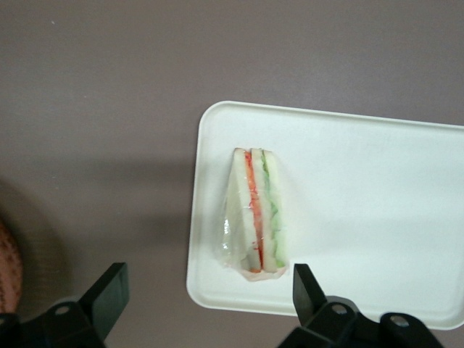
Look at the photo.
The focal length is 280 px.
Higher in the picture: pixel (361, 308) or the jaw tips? the jaw tips
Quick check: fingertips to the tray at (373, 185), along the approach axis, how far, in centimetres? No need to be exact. 20
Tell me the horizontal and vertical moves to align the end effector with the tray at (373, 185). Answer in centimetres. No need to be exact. 19 to the right and 1 up
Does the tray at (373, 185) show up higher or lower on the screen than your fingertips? higher
